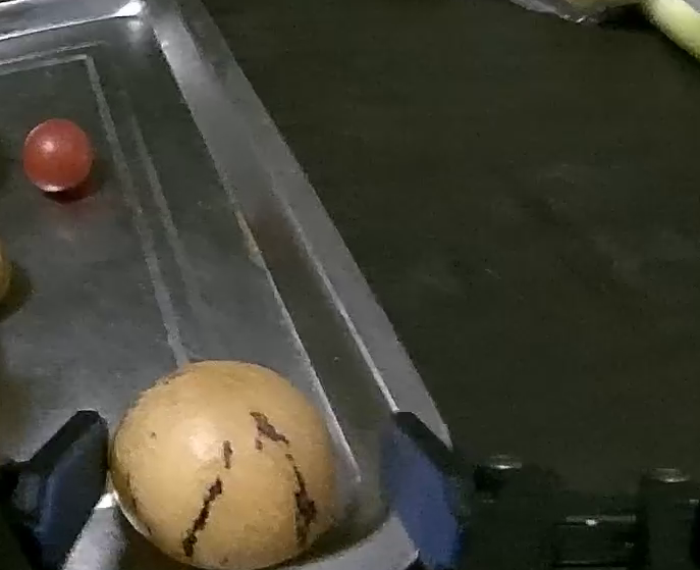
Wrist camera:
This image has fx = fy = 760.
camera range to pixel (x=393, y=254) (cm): 24.3
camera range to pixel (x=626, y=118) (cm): 31.1
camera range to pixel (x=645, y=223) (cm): 26.4
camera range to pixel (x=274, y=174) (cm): 24.1
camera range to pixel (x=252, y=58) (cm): 31.9
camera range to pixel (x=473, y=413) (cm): 20.3
